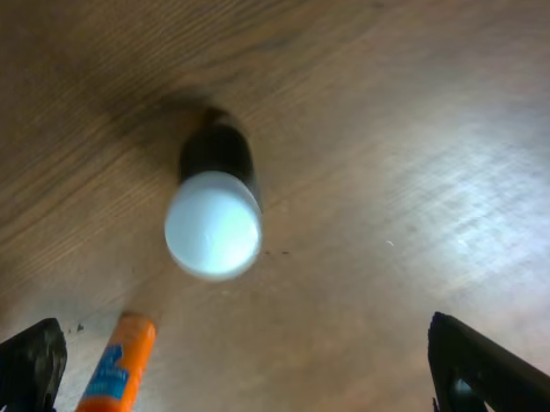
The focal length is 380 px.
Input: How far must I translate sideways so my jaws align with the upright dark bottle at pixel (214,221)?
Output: left: 0.005 meters
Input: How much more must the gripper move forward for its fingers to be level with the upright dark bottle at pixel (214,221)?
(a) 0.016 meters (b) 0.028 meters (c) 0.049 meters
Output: (b) 0.028 meters
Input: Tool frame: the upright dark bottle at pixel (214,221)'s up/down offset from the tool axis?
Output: up: 0.019 meters
